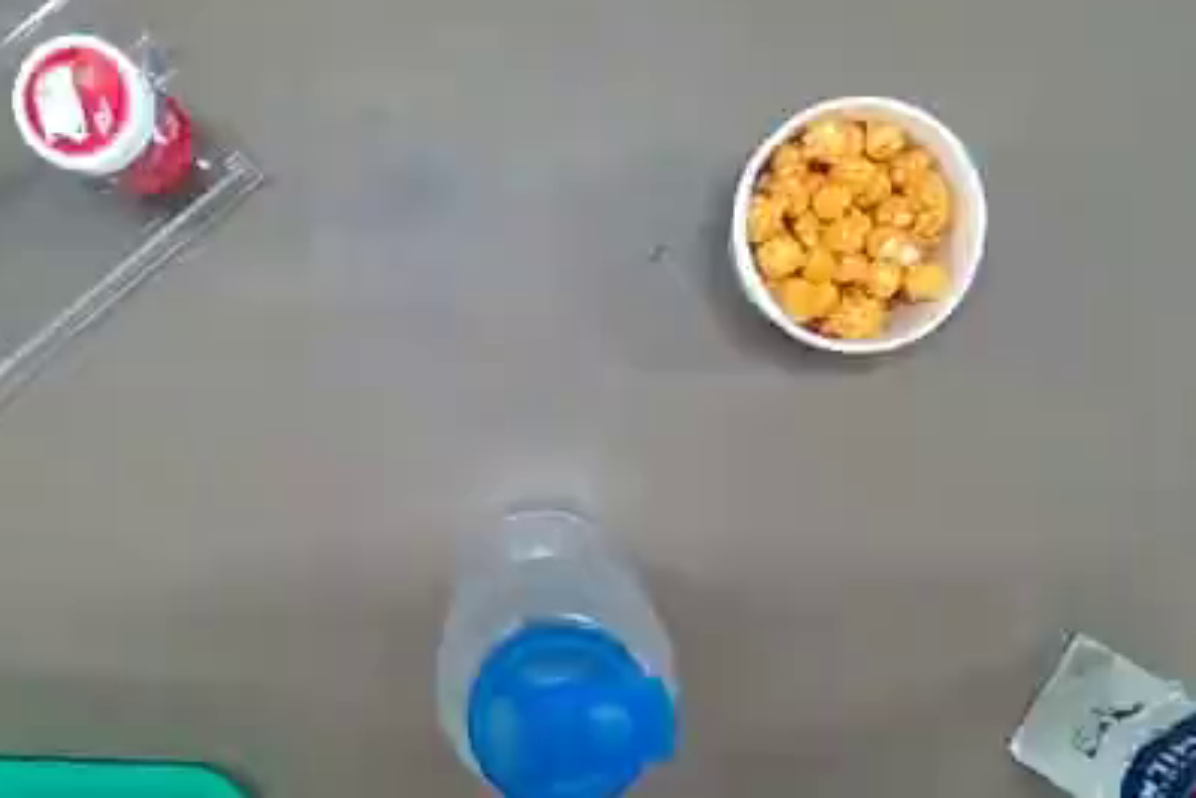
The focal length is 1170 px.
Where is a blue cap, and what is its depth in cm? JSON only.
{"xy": [569, 717], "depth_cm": 37.0}
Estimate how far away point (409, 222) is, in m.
0.60
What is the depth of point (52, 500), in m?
0.61
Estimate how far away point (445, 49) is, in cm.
58.9
